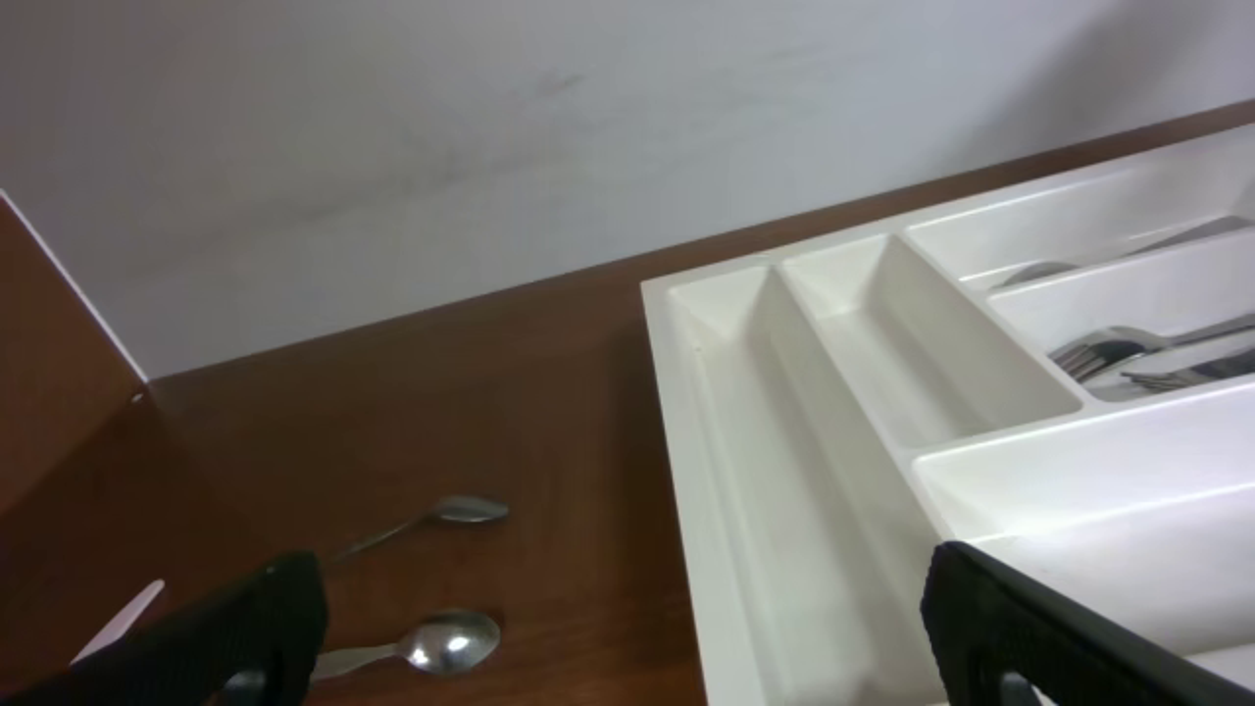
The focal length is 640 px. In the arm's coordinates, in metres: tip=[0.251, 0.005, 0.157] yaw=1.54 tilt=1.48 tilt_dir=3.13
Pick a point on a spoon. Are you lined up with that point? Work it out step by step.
Spoon: pixel (451, 644)
Going straight down, the gripper lands: below the picture
Gap right in the picture ≈ -0.121 m
Gap up in the picture ≈ 0.110 m
Picture right, in the arm's axes = (cos(yaw), sin(yaw)) = (cos(1.54), sin(1.54)) = (0.031, 1.000)
Picture up, in the arm's axes = (-sin(yaw), cos(yaw)) = (-1.000, 0.031)
Move = gap right × picture right + gap up × picture up = -0.121 × (0.031, 1.000) + 0.110 × (-1.000, 0.031) = (-0.114, -0.118) m
Target = tip + move = (0.251, 0.005) + (-0.114, -0.118) = (0.137, -0.113) m
Distance to move = √((-0.114)² + (-0.118)²) = 0.164 m
Lined up (within 0.02 m)? 0.164 ≥ 0.02, so no
